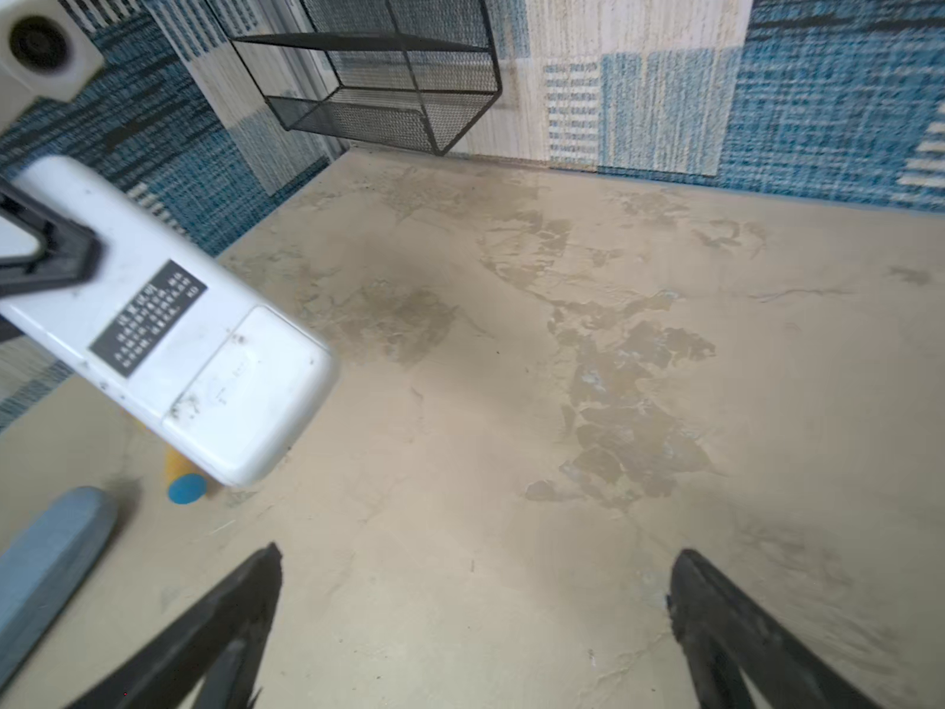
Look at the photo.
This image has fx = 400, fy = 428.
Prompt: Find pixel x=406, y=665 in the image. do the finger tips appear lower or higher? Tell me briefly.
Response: In the image, the finger tips appear higher than pixel x=406, y=665.

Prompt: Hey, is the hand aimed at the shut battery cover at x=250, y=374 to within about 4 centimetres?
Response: no

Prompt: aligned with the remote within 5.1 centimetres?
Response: no

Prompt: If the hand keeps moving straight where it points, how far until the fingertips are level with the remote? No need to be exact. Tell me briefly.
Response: Estimated 6 centimetres.

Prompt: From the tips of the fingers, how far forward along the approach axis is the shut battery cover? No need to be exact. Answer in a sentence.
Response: The shut battery cover is 6 centimetres ahead.

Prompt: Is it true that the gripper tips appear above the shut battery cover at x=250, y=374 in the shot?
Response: No.

